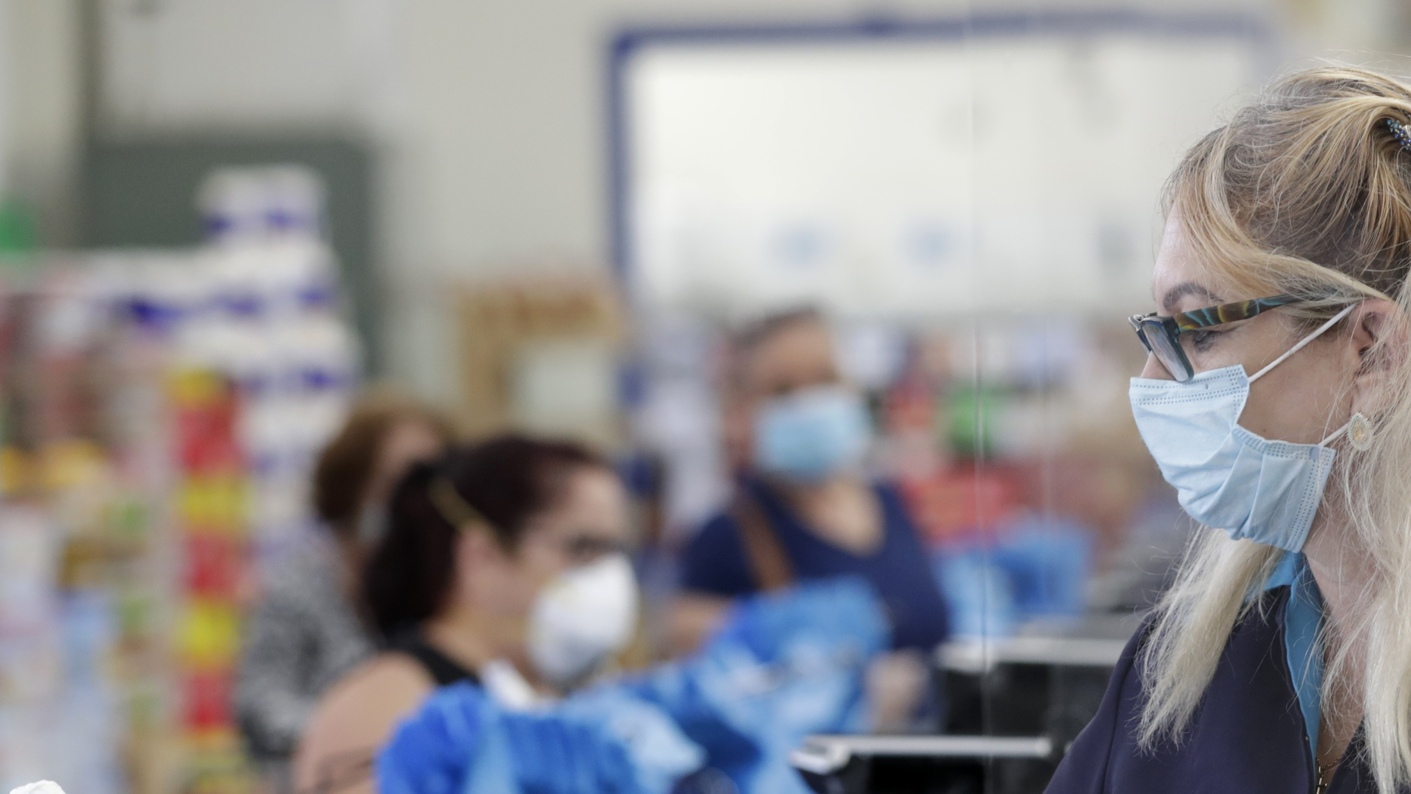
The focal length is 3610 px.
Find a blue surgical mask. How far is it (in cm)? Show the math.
Pixel: (1234, 454)
Edge pixels: (1133, 381), (1312, 520)
Size in the image = sqrt((1312 - 1133)^2 + (520 - 381)^2) = 227 px
Actual size ≈ 12.3 cm
Depth = focal length * actual size / size in the image = 3610 * 12.3 / 227 = 195.6 cm
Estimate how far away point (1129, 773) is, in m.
1.97
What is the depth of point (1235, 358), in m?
1.95
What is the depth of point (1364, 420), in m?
1.93
